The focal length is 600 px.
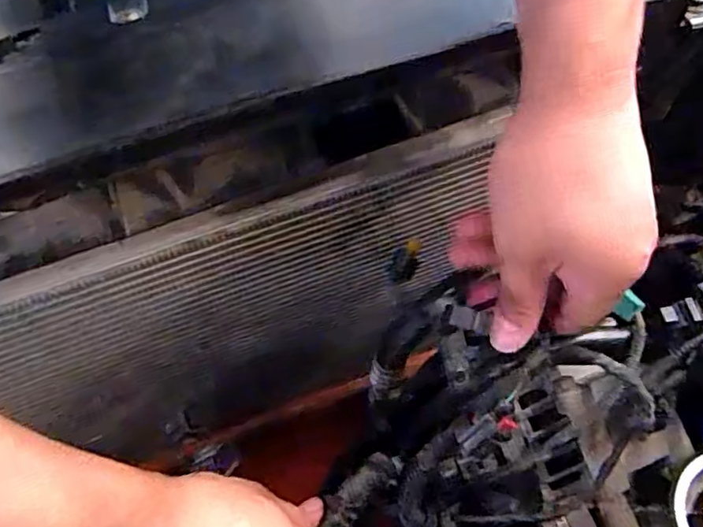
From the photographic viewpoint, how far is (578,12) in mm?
246

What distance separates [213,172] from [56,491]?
0.635ft

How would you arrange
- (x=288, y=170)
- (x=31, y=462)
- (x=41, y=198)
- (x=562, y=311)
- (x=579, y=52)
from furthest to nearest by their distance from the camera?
(x=288, y=170) → (x=41, y=198) → (x=562, y=311) → (x=31, y=462) → (x=579, y=52)

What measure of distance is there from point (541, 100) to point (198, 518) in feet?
0.92

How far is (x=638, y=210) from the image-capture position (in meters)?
0.27

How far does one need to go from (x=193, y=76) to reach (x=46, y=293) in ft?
0.54

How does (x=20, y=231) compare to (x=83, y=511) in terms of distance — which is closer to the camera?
(x=83, y=511)

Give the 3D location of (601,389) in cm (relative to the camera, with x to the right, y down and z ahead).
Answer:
(15.6, 7.8, 35.9)

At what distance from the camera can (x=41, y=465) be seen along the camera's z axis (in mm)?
292

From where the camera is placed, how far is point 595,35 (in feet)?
0.80

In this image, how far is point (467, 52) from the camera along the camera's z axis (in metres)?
0.36

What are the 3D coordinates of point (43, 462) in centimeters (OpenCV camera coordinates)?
(-14.2, 9.3, 29.4)

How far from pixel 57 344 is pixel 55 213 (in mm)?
110

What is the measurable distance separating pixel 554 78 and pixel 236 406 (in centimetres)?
48.7

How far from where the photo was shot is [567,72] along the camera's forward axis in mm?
256

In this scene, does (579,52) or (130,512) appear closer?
(579,52)

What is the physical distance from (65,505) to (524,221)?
0.25 m

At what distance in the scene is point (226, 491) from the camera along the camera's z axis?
1.161ft

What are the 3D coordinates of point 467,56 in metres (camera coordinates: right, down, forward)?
(0.072, -0.127, 0.361)

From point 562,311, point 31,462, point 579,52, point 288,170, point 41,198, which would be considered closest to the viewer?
point 579,52

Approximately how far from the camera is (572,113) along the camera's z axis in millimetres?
258

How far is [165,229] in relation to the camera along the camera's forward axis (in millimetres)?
396

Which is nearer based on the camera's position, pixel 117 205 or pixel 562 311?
pixel 562 311
